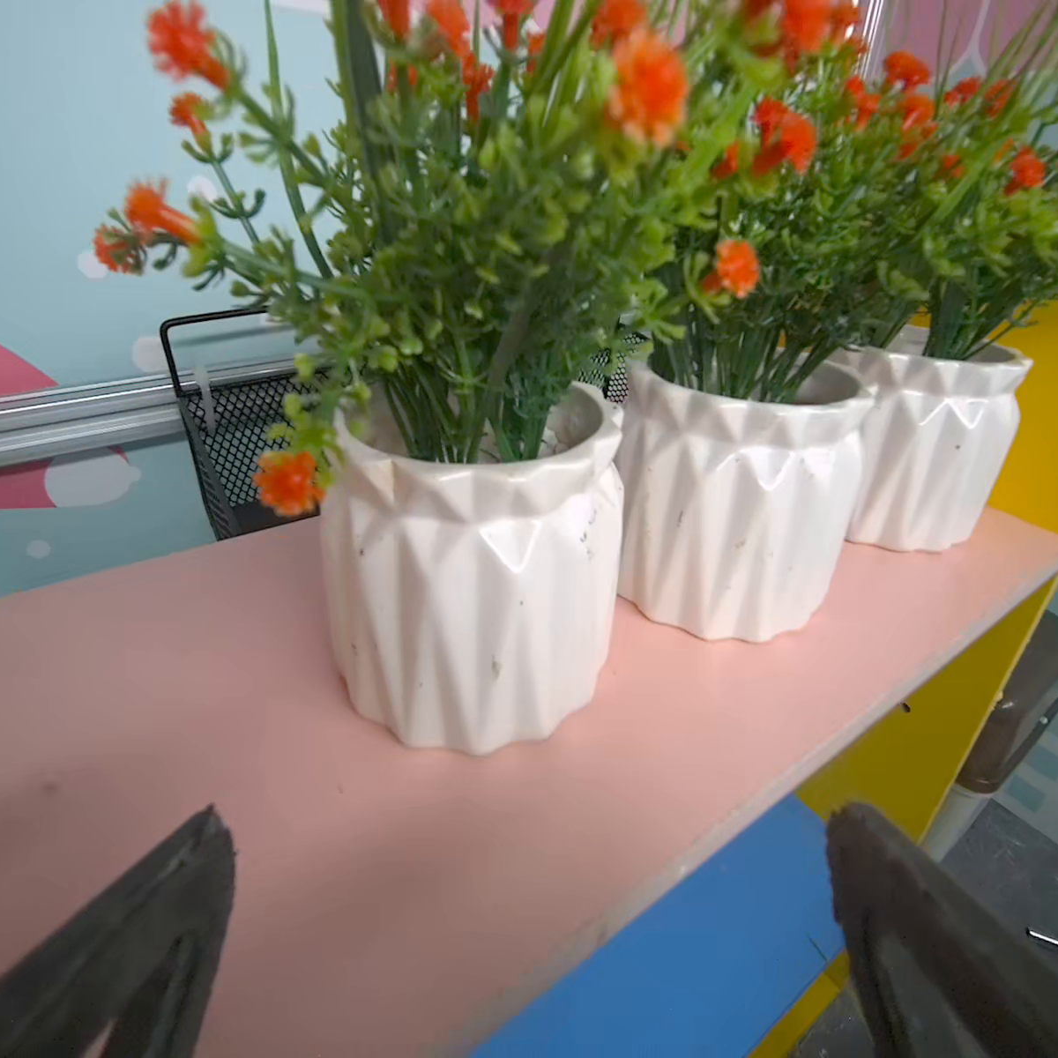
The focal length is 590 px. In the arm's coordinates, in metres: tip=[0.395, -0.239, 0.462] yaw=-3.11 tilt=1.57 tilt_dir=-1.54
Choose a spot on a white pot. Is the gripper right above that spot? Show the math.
White pot: at (740, 475)
Going straight down, the gripper lands at: (523, 1011)
Offset right in the image: about 0.066 m
Offset up in the image: about 0.109 m
Image right, in the arm's axes = (cos(yaw), sin(yaw)) = (cos(-3.11), sin(-3.11)) = (-1.000, -0.032)
Image up, in the arm's axes = (-sin(yaw), cos(yaw)) = (0.032, -1.000)
Move = offset right * image right + offset up * image up = 0.066 * (-1.000, -0.032) + 0.109 * (0.032, -1.000) = (-0.063, -0.111) m
Goal = tip + move = (0.395, -0.239) + (-0.063, -0.111) = (0.332, -0.350) m
Distance to move = sqrt((-0.063)^2 + (-0.111)^2) = 0.128 m
Lined up (within 0.02 m)? 0.128 >= 0.02, so no
